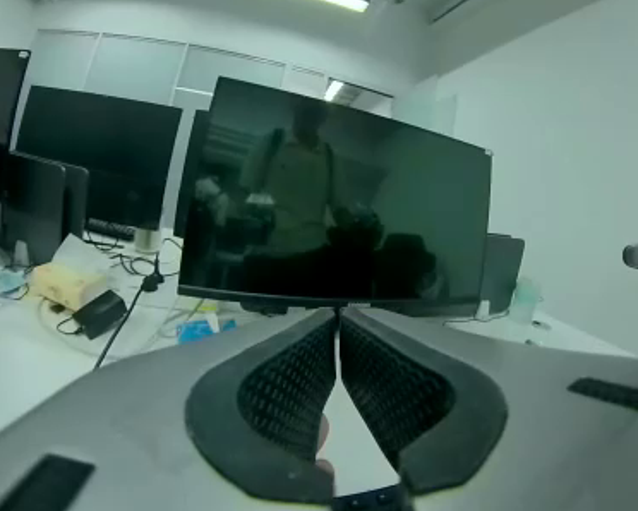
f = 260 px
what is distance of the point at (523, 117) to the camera 136.0 centimetres
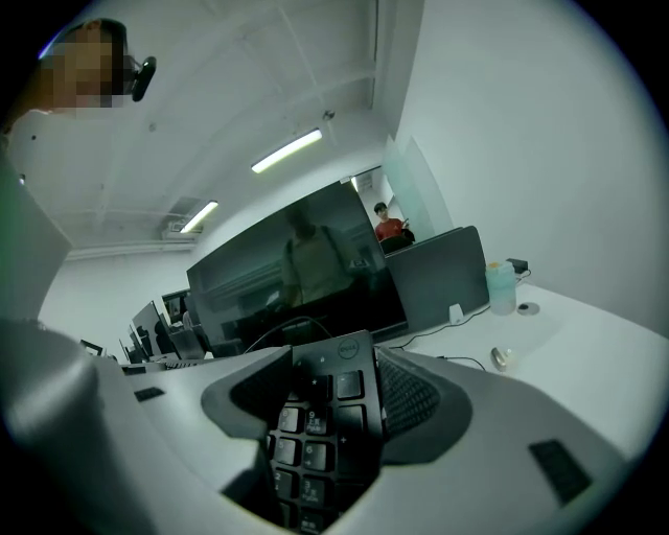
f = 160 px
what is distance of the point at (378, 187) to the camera 291.0 centimetres
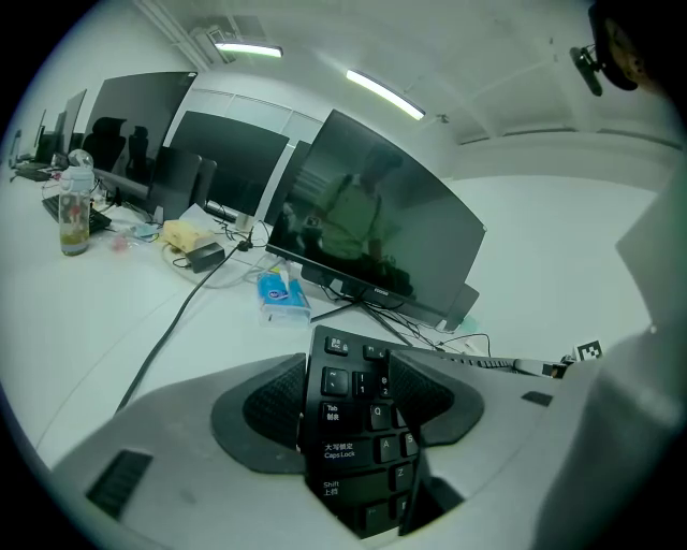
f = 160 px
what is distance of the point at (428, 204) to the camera 38.5 centimetres
